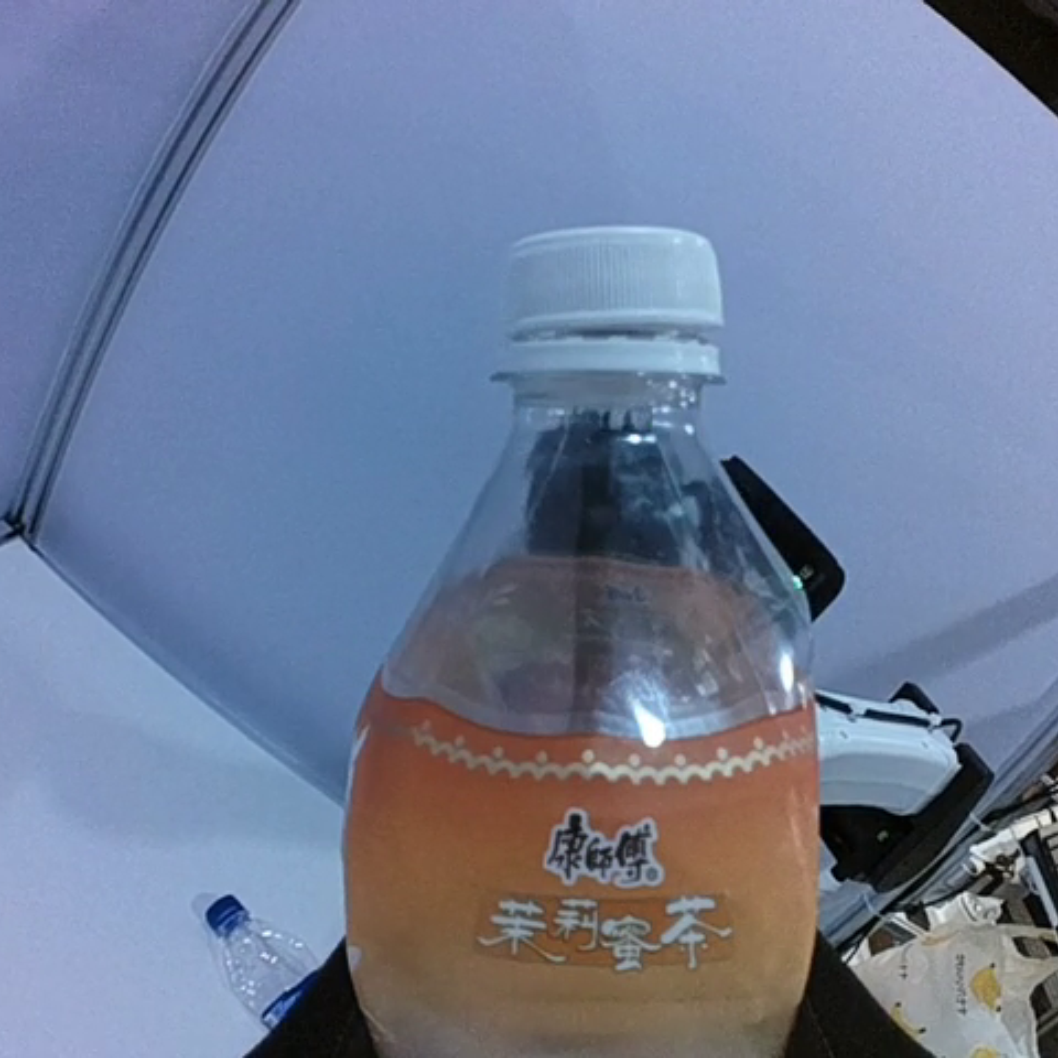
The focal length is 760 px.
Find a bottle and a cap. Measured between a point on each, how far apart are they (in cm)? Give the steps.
Bottle: at (267, 964), depth ≈ 48.8 cm
Cap: at (600, 298), depth ≈ 8.5 cm
Gap in the image plane ≈ 43.4 cm
Depth gap = 48.8 − 8.5 = 40.3 cm
Distance = √(gap in the image plane² + depth gap²) = √(43.4² + 40.3²) = 59.2 cm
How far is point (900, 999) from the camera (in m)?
0.669
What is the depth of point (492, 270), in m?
0.586
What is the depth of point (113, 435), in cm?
66.1
